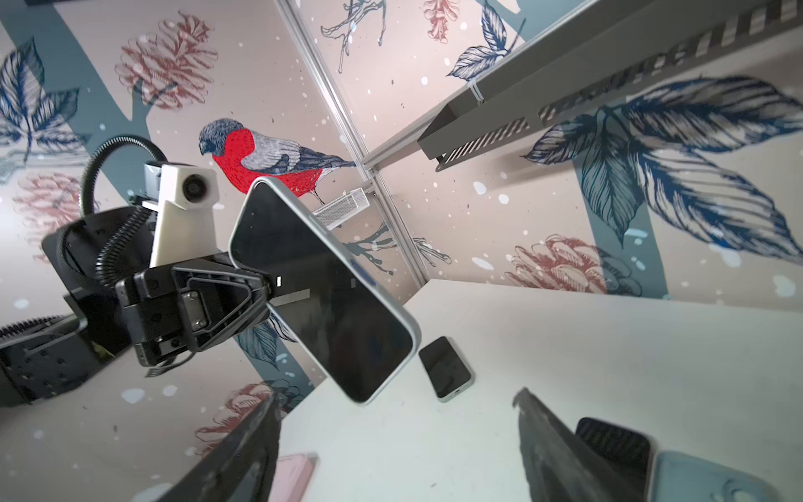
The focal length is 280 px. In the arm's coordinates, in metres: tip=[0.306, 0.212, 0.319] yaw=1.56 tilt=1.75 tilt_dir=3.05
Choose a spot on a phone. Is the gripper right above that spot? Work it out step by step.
Phone: at (322, 296)
Going straight down, the gripper lands: below the image
Gap right in the image ~ -0.051 m
Gap up in the image ~ 0.097 m
Image right, in the arm's axes = (cos(yaw), sin(yaw)) = (cos(1.56), sin(1.56)) = (0.011, 1.000)
Image up, in the arm's axes = (-sin(yaw), cos(yaw)) = (-1.000, 0.011)
Move = gap right * image right + gap up * image up = -0.051 * (0.011, 1.000) + 0.097 * (-1.000, 0.011) = (-0.098, -0.050) m
New position = tip + move = (0.306, 0.212) + (-0.098, -0.050) = (0.208, 0.162) m
Distance to move = sqrt((-0.098)**2 + (-0.050)**2) = 0.110 m
Lined up (within 0.02 m)? 0.110 >= 0.02, so no
